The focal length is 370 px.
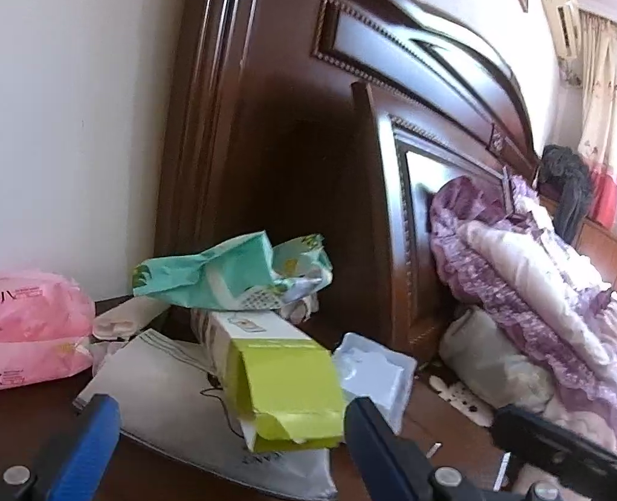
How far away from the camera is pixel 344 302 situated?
1.418 ft

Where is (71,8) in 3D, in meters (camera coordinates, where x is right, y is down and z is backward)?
(-0.186, -0.225, -0.224)

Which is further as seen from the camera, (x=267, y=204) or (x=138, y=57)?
(x=267, y=204)

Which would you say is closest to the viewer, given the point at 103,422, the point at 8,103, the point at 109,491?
the point at 103,422

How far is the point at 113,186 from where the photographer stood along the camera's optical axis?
0.323 m

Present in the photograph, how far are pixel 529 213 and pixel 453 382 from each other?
78.9cm

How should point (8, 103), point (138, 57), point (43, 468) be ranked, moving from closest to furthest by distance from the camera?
point (43, 468) → point (8, 103) → point (138, 57)

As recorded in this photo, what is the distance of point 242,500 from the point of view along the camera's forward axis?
187 mm

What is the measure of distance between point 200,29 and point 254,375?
0.297 metres

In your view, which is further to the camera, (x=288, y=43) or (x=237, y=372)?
(x=288, y=43)

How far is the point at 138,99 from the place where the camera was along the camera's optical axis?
31.0 centimetres

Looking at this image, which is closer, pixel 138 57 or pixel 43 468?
pixel 43 468

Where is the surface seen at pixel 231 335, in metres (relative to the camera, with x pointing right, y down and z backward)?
(-0.043, 0.048, -0.200)

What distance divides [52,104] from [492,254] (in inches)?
21.92

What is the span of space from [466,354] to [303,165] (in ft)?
1.072

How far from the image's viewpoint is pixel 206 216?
0.381m

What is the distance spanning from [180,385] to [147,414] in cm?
3.4

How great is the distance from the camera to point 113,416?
93mm

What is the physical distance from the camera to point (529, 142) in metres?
1.433

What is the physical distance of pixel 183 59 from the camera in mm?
301

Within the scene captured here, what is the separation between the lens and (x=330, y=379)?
0.180 m

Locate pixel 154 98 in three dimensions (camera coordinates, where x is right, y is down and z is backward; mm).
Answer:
(-142, -156, -321)

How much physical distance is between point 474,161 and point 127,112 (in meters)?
0.637
